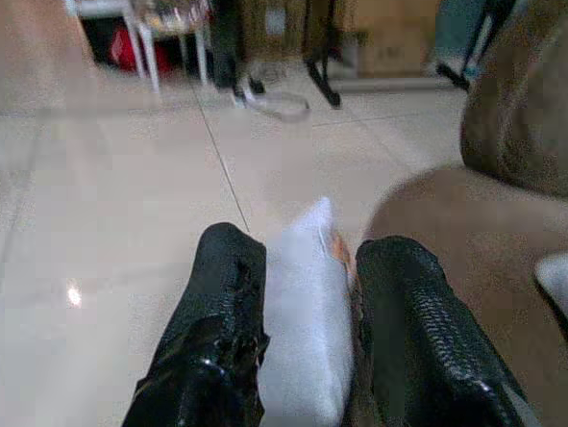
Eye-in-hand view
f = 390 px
Point (36, 284) and point (40, 177) differ in depth, and the closer of them is point (36, 284).
Point (517, 140) appears at a camera distance of 17.8 inches.
The Euclidean distance from point (36, 284) to point (554, 339) measures 36.6 inches.
The range from the camera to point (554, 339) is 12.2 inches.
Seen from the camera, point (536, 287) lies at a depth of 13.8 inches.
Point (91, 256) sits 35.6 inches from the camera.
Seen from the camera, point (316, 313) lies at a depth of 13.8 inches.
The straight-line distance between point (91, 256) and point (536, 287) is 34.3 inches.
